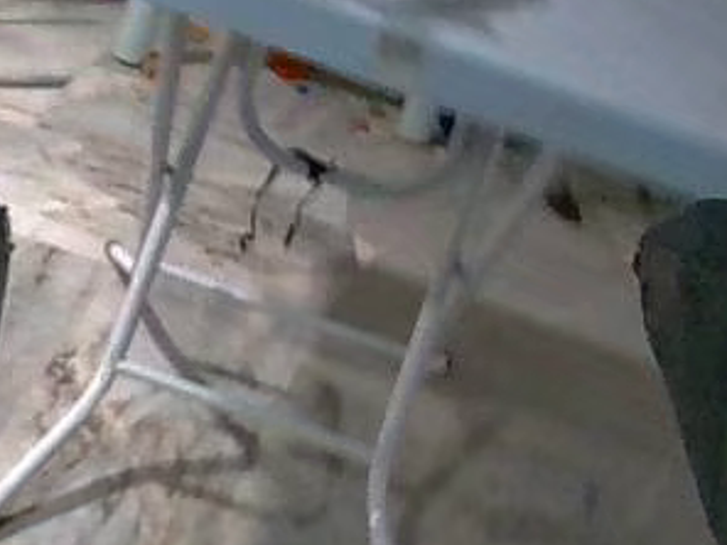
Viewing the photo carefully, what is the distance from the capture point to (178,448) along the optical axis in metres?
1.254

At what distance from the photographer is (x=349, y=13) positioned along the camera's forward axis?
24.38 inches

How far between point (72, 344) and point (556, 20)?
2.782 ft

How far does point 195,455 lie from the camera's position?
1252mm

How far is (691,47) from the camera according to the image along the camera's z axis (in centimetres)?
81.9

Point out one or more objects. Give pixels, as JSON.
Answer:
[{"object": "thin curved white wire", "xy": [295, 160]}]

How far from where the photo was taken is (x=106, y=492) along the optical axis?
116.2 centimetres

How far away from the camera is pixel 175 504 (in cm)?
118.3

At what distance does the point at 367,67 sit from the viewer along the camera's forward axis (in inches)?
25.01

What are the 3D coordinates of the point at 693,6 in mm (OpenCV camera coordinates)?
(300, -245, 950)

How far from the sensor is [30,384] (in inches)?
49.53

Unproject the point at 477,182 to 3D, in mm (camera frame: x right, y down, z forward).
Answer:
(123, -99, 1124)

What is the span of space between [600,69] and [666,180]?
0.294ft
